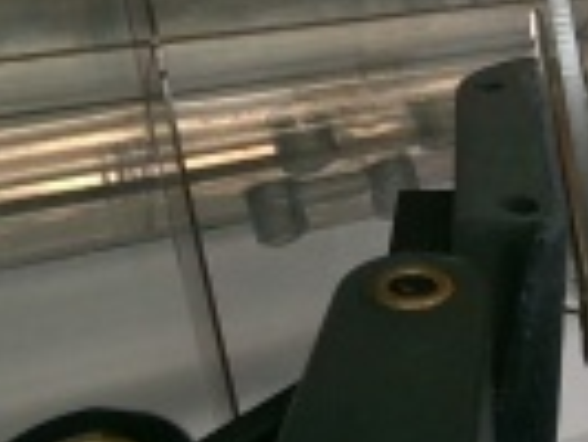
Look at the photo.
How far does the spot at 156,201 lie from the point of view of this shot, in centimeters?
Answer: 19.1 cm
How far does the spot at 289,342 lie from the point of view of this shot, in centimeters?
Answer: 20.9 cm
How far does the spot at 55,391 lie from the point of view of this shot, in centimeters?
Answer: 20.0 cm
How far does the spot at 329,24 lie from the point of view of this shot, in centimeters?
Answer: 14.1 cm
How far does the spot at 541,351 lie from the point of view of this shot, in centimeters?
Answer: 8.1 cm
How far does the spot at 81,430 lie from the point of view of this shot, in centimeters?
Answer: 6.9 cm
